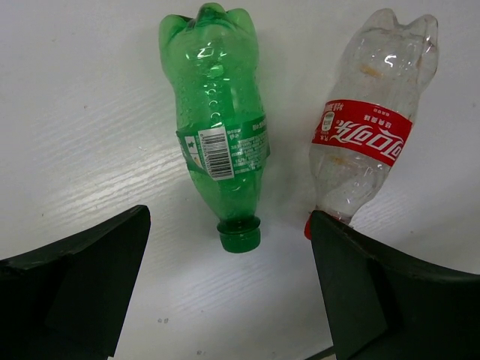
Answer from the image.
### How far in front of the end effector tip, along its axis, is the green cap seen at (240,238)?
0.020 meters

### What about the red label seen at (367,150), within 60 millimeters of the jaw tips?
no

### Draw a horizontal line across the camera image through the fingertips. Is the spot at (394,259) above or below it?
below

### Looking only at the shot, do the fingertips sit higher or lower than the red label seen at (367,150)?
lower

